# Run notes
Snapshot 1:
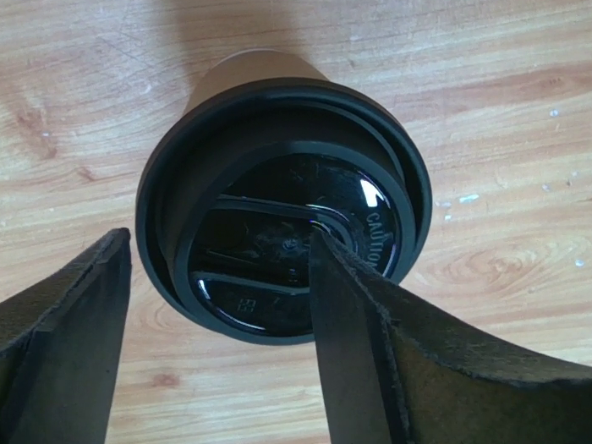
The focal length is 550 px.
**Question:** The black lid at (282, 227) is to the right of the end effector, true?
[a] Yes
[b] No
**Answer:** [a]

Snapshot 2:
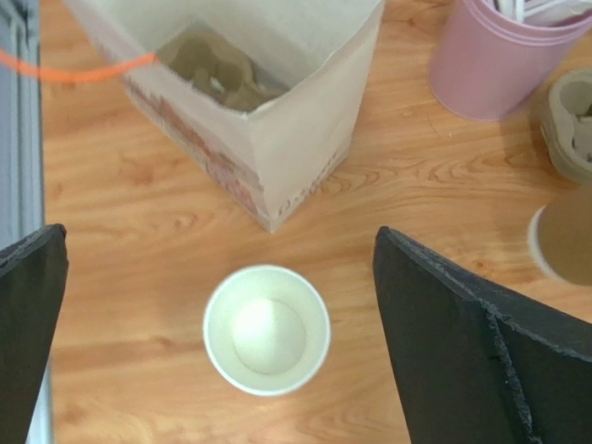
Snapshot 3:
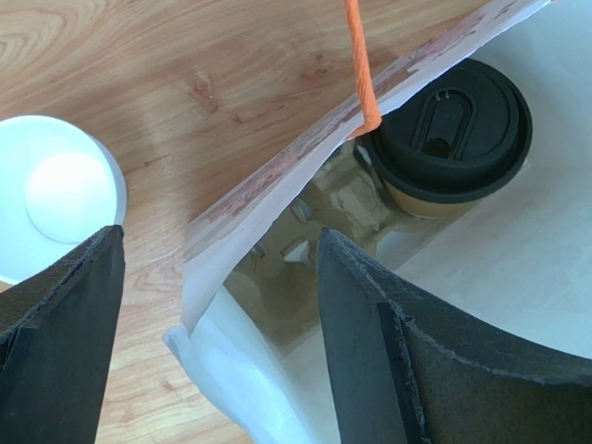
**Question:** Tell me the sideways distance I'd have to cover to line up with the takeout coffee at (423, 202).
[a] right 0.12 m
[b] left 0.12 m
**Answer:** [a]

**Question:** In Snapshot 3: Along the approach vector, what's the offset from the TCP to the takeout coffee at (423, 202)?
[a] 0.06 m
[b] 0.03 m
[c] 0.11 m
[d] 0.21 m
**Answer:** [c]

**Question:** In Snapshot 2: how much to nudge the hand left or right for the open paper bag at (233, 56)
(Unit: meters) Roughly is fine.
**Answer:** right 0.01 m

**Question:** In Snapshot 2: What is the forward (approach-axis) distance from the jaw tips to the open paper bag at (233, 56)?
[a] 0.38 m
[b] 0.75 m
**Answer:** [a]

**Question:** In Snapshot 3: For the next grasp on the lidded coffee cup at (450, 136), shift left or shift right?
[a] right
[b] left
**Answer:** [a]

